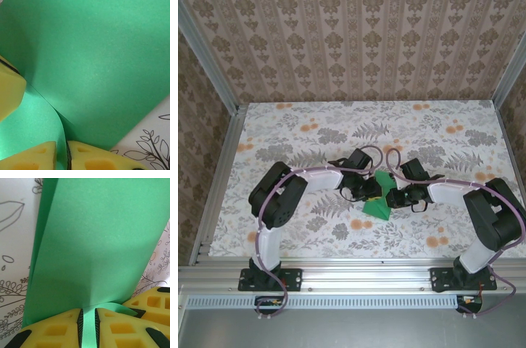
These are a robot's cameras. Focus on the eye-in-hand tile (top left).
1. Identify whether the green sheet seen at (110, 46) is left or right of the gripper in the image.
right
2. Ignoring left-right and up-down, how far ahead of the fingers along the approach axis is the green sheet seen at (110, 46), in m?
0.008
